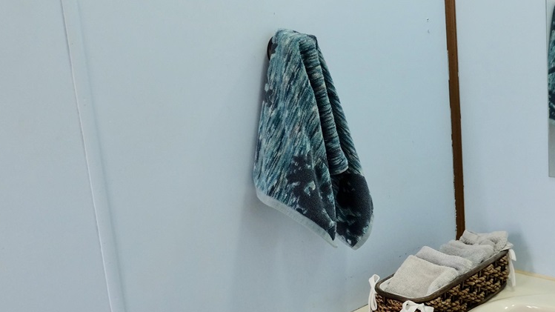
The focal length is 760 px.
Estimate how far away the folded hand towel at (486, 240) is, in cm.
172.0
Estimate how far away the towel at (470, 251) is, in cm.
167.0
